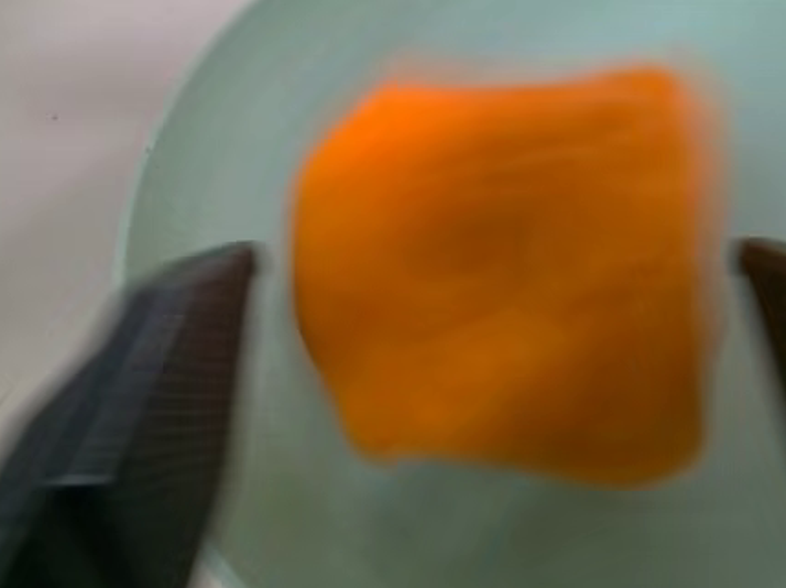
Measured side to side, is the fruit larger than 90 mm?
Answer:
nope
